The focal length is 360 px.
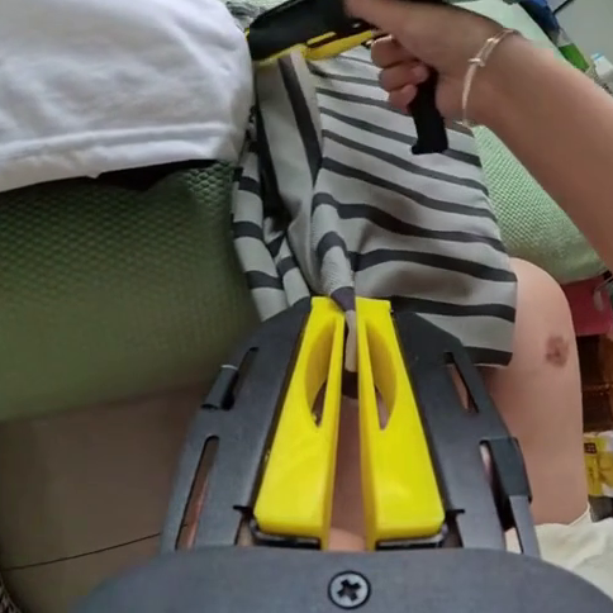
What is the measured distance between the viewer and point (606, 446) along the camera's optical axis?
107.6 centimetres

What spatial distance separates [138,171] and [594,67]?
4.592 feet

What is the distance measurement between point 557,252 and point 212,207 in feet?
1.88

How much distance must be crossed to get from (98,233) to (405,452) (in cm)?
28.4

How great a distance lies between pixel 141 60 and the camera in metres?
0.19

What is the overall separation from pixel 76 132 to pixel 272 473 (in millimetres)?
221

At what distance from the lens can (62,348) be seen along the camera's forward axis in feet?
0.84

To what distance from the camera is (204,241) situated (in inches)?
11.80

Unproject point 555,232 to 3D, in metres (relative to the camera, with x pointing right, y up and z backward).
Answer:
(0.424, 0.134, -0.508)

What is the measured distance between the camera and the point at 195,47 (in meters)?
0.21

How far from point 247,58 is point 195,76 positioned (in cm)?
5.8

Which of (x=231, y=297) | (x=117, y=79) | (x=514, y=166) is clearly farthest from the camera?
(x=514, y=166)

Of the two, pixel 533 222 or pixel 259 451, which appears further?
pixel 533 222

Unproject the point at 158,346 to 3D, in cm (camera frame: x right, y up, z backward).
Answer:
(-12.9, -3.3, -29.6)

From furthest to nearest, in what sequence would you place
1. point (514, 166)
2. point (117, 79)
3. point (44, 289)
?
1. point (514, 166)
2. point (44, 289)
3. point (117, 79)

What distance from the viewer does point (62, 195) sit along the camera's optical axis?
245mm

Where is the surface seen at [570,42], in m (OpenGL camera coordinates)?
(1.093, 1.182, -1.012)

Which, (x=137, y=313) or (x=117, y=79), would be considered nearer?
(x=117, y=79)

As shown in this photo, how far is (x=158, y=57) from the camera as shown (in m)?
0.20

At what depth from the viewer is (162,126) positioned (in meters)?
0.21

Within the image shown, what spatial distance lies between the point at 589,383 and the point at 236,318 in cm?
149.8

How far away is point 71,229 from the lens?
0.819ft

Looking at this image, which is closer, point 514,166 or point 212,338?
point 212,338
